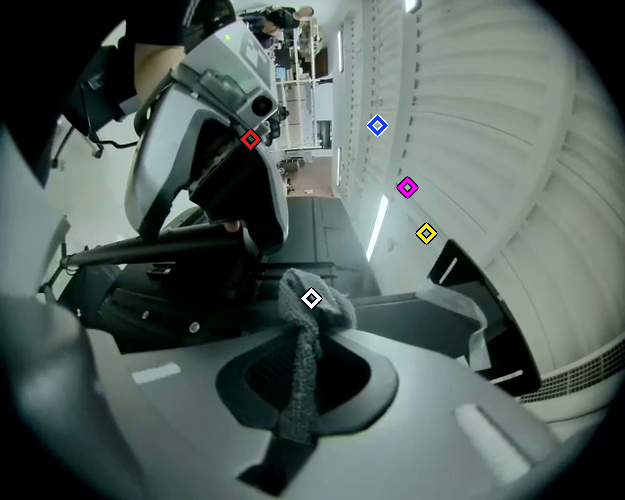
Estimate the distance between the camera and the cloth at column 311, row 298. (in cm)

Close to 10 cm.

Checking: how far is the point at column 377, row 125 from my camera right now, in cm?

Roughly 223 cm.

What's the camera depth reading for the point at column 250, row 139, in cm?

10 cm from the camera.

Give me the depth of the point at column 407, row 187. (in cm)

It's roughly 178 cm from the lens.

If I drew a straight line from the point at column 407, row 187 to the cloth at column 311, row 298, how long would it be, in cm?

That's roughly 234 cm.

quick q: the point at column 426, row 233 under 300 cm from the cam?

Yes

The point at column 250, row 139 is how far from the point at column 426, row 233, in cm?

roughly 200 cm

